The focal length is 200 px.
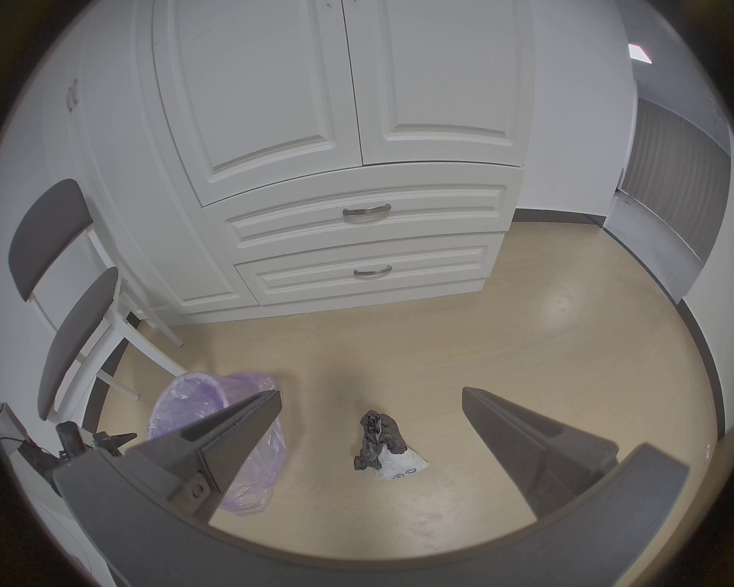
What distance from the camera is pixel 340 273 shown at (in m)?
0.567

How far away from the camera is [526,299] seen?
0.637 metres

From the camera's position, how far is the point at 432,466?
1.124ft

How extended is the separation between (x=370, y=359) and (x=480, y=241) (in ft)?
1.531

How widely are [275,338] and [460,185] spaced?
2.324 ft

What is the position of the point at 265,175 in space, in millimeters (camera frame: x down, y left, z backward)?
(-251, 216, -355)

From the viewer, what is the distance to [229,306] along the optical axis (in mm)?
631

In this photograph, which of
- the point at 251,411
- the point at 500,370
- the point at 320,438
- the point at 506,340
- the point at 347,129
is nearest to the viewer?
the point at 251,411

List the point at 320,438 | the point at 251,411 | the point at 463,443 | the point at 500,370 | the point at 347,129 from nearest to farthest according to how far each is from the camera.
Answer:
the point at 251,411
the point at 347,129
the point at 463,443
the point at 320,438
the point at 500,370

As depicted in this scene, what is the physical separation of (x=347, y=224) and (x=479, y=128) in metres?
0.368

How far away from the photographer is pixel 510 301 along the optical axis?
0.641m

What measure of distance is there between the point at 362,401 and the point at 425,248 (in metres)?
0.440

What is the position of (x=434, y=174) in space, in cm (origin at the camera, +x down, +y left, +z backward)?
(-26.0, -14.5, -37.7)

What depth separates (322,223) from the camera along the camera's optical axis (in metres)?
0.449

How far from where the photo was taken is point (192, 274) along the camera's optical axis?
51.3cm

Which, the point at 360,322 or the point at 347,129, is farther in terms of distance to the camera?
the point at 360,322

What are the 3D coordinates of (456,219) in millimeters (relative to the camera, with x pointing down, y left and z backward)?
(-187, -224, -456)

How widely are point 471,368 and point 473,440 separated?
194 mm

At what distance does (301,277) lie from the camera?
0.567 metres

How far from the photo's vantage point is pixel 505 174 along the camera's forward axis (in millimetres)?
371

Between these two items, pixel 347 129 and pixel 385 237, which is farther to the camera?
pixel 385 237

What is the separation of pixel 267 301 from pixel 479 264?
71.0 cm

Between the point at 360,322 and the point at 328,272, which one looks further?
the point at 360,322
